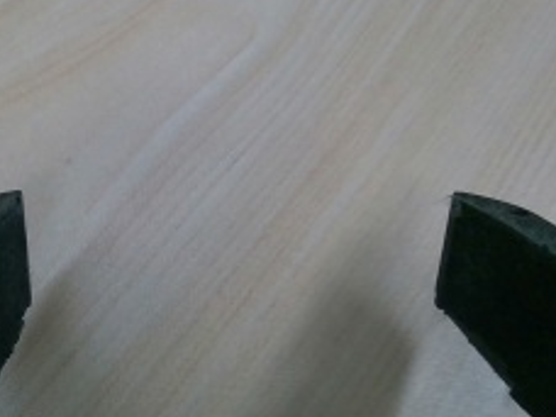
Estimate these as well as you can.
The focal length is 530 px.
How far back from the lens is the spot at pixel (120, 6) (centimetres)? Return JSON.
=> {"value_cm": 14.0}
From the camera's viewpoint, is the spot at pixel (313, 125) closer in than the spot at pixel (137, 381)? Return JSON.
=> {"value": false}
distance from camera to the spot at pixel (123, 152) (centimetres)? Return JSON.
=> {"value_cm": 12.2}
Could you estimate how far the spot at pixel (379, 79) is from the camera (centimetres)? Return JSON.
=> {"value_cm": 14.4}
